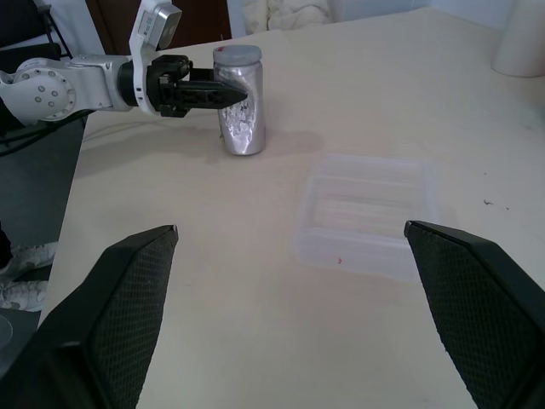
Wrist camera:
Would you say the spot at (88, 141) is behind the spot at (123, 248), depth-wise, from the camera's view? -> yes
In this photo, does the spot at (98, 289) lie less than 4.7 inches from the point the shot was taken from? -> yes
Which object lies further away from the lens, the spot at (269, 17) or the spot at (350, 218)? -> spot at (269, 17)
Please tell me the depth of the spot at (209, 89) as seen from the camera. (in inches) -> 13.1
